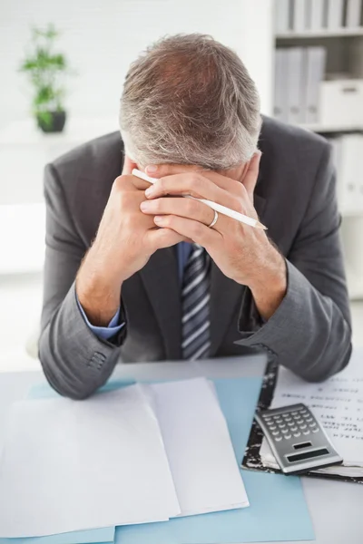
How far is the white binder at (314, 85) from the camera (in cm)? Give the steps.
Edge pixels: (316, 47), (313, 123)
Actual size ≈ 33.2 cm
Size in the image = sqrt((316 - 313)^2 + (123 - 47)^2) = 76 px
Focal length ≈ 540 px
Depth = focal length * actual size / size in the image = 540 * 33.2 / 76 = 235.9 cm
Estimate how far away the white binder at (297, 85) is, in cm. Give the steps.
Edge pixels: (296, 47), (294, 123)
Actual size ≈ 33.4 cm
Size in the image = sqrt((296 - 294)^2 + (123 - 47)^2) = 76 px
Depth = focal length * actual size / size in the image = 540 * 33.4 / 76 = 237.3 cm
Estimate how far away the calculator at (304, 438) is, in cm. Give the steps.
Edge pixels: (256, 410), (341, 462)
Actual size ≈ 16.1 cm
Size in the image = sqrt((341 - 256)^2 + (462 - 410)^2) = 100 px
Depth = focal length * actual size / size in the image = 540 * 16.1 / 100 = 86.9 cm
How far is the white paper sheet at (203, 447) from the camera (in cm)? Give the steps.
Edge pixels: (180, 381), (213, 512)
Actual size ≈ 22.1 cm
Size in the image = sqrt((213 - 180)^2 + (512 - 381)^2) = 135 px
Depth = focal length * actual size / size in the image = 540 * 22.1 / 135 = 88.4 cm
